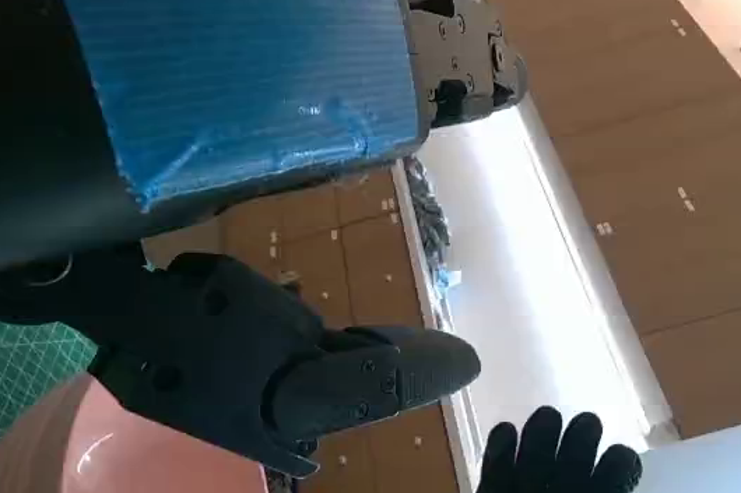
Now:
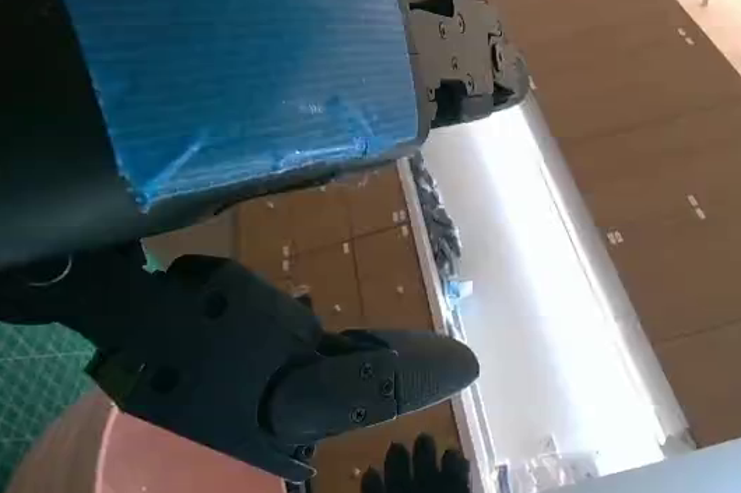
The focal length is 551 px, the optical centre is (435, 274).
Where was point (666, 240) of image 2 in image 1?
[655, 232]
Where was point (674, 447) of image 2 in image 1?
[659, 437]
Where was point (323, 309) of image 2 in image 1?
[311, 296]
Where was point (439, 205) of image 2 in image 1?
[429, 194]
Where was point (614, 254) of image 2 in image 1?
[603, 245]
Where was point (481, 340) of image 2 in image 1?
[470, 329]
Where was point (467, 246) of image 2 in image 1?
[457, 235]
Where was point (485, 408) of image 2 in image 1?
[473, 401]
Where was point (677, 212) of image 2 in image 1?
[667, 206]
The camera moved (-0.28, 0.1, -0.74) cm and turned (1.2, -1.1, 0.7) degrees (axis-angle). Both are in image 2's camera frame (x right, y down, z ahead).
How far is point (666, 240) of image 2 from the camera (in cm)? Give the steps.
In image 1: (655, 232)
Lens distortion: small
With the camera's turn undone = (655, 232) rotated by (-1.2, 1.1, -0.7) degrees = (667, 241)
Shift in x = 667 - 666 = 1 px, too small to triangulate
Depth by eye ≈ 205.0 cm
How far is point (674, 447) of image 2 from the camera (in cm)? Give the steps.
In image 1: (659, 437)
Lens distortion: small
With the camera's turn undone = (659, 437) rotated by (-1.2, 1.1, -0.7) degrees = (675, 448)
Shift in x = 675 - 674 = 1 px, too small to triangulate
Depth by eye ≈ 174.4 cm
